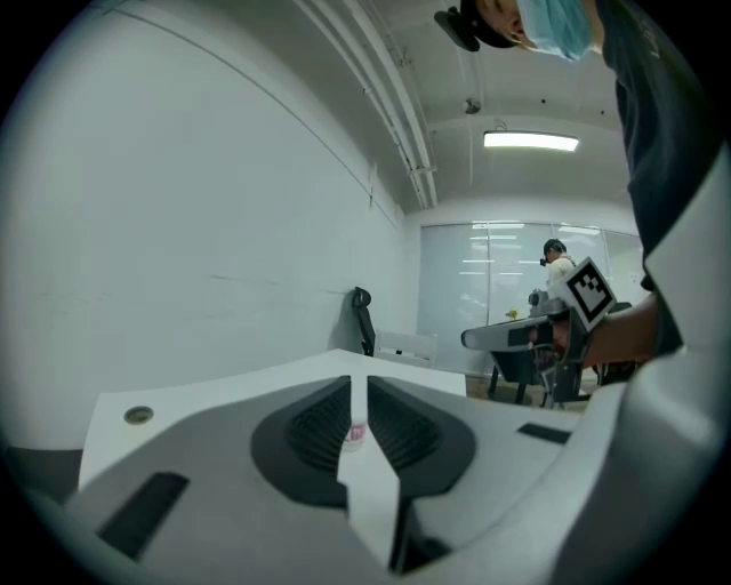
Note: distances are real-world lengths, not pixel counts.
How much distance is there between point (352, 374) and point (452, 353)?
8.098ft

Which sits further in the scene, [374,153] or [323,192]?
[374,153]

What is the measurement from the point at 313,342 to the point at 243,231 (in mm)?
765

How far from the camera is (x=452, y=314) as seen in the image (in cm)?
252.5

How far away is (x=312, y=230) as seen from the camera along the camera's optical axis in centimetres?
103.7

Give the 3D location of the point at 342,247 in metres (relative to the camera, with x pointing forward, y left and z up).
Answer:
(1.326, 0.177, 0.359)

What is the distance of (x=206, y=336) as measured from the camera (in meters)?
0.527

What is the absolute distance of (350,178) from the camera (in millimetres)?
1371

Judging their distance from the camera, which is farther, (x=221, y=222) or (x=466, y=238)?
(x=466, y=238)

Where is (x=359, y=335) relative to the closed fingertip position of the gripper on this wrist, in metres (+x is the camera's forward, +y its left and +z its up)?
(1.510, 0.059, -0.355)

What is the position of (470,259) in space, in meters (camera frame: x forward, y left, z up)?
(2.470, -1.678, 0.525)

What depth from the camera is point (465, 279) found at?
8.147 feet

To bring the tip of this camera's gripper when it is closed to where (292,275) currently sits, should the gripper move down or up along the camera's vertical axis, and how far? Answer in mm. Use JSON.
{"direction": "up", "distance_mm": 149}

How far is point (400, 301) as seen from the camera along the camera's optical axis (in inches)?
107.16

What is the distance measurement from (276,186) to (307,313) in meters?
0.752

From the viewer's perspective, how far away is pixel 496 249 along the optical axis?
2.293m

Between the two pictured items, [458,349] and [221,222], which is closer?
[221,222]

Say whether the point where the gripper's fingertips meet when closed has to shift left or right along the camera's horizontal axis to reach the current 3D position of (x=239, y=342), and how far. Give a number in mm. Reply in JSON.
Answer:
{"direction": "left", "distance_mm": 564}

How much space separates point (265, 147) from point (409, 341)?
1325 mm

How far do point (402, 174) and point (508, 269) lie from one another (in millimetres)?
2509

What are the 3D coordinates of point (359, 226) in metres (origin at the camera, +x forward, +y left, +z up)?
(1.546, 0.049, 0.617)

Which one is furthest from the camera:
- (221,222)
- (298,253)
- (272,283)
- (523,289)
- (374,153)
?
(523,289)

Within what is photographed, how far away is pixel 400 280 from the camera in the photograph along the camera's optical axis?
269.8 centimetres

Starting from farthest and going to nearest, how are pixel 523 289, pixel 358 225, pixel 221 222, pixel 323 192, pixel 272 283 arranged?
pixel 523 289
pixel 358 225
pixel 323 192
pixel 272 283
pixel 221 222

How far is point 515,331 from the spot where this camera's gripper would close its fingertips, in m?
0.151

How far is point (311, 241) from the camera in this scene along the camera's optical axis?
103.5cm

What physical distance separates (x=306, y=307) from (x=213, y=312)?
1.745ft
